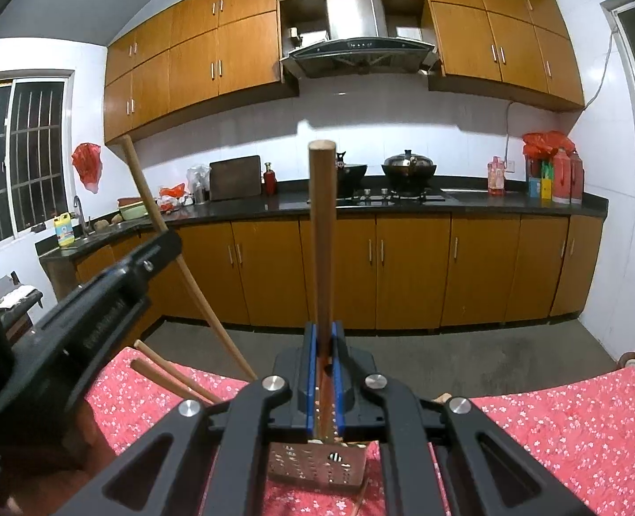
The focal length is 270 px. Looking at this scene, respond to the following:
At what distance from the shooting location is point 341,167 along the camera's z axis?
1.35 metres

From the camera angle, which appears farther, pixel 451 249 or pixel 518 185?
pixel 518 185

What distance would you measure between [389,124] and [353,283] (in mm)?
1055

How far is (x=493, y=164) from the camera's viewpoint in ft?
4.74

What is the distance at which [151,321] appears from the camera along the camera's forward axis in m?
1.65

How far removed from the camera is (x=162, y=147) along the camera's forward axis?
1910 mm

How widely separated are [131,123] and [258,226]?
138.9 cm

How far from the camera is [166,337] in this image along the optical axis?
5.199ft

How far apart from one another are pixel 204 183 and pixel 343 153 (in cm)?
108.1

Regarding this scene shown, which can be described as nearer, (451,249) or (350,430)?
(350,430)

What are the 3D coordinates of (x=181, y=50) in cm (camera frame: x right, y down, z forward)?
(-92.1, -139.3, 125.4)

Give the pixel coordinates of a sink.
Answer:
(81,236)

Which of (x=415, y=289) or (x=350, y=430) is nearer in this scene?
(x=350, y=430)

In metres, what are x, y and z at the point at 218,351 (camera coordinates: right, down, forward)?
(-0.584, 0.546, 1.453)

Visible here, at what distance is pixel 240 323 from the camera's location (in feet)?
5.38

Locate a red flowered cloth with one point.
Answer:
(568, 426)

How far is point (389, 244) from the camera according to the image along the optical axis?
128.7 centimetres

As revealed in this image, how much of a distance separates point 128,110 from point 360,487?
2.38 m

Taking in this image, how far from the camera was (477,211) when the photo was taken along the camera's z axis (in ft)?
3.76
